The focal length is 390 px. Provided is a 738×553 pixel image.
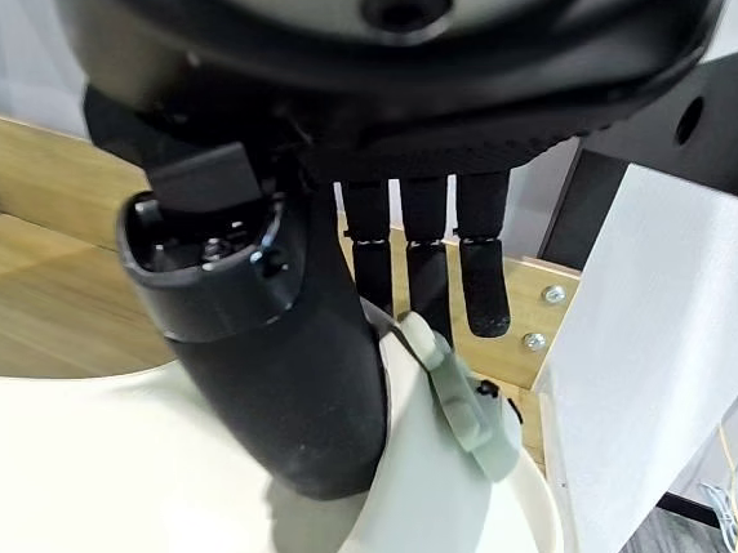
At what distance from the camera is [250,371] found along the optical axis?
62mm

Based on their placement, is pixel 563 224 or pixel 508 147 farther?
pixel 563 224

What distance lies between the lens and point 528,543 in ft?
0.35

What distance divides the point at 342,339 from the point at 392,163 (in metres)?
0.04

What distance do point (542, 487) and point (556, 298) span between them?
7.05 inches

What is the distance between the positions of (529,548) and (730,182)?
0.10 meters

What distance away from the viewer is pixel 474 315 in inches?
6.51

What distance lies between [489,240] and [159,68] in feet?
0.42

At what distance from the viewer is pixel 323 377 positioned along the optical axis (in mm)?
66

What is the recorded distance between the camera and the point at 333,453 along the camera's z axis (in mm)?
73

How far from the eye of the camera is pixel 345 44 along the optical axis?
47 mm

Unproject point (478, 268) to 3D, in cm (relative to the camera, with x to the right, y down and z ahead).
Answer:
(4.5, -0.3, 16.0)

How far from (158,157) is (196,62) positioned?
0.02 m

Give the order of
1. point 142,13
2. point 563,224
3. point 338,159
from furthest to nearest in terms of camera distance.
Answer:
1. point 563,224
2. point 338,159
3. point 142,13

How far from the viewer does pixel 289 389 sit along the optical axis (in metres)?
0.06

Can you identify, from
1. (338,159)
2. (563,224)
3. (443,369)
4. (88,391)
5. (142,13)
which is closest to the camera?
(142,13)

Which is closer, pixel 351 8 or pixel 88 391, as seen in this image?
pixel 351 8

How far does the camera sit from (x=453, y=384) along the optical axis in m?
0.10

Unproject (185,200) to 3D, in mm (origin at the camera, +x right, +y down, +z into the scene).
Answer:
(-27, -11, 59)

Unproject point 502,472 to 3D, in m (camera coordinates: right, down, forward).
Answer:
(0.036, 0.053, 0.103)

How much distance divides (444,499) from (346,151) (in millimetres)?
78

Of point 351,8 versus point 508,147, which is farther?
point 508,147

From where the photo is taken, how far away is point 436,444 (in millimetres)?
91
